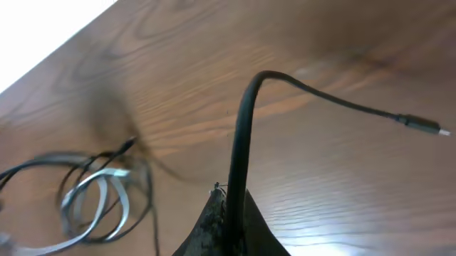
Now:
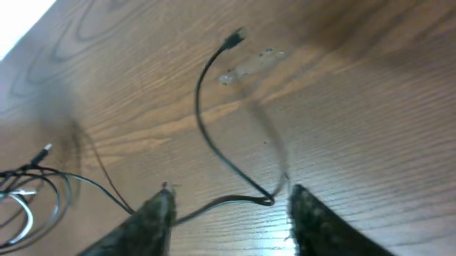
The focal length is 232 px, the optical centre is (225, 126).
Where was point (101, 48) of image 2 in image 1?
[163, 45]
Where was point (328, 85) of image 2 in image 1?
[410, 77]
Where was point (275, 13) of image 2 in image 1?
[354, 15]
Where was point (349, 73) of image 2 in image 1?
[431, 66]
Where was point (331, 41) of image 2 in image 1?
[412, 38]
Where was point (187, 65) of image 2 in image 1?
[259, 60]
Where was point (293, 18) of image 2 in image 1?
[373, 18]
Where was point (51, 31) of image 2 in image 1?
[107, 30]
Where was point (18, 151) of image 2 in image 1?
[55, 145]
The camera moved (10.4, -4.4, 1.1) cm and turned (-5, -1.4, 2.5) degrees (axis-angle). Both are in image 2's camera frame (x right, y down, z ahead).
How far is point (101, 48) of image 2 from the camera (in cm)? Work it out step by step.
In image 1: (163, 45)
Lens distortion: small
With the camera's turn undone = (163, 45) rotated by (5, 1.4, -2.5) degrees = (163, 25)
Parallax in x = 163 - 101 = 62 px
Pixels from centre = 163 - 225 = -62 px
Depth = (focal length · move right - pixels from centre · move ahead) / parallax = (232 · 10.4 - (-62) · 1.1) / 62 = (2412.8 - (-68.2)) / 62 = 2481 / 62 = 40.0 cm
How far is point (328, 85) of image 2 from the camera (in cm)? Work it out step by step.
In image 1: (410, 77)
Lens distortion: small
With the camera's turn undone = (410, 77) rotated by (5, 1.4, -2.5) degrees = (421, 46)
Parallax in x = 421 - 328 = 93 px
Pixels from centre = 421 - 225 = 196 px
Depth = (focal length · move right - pixels from centre · move ahead) / parallax = (232 · 10.4 - 196 · 1.1) / 93 = (2412.8 - 215.6) / 93 = 2197.2 / 93 = 23.6 cm
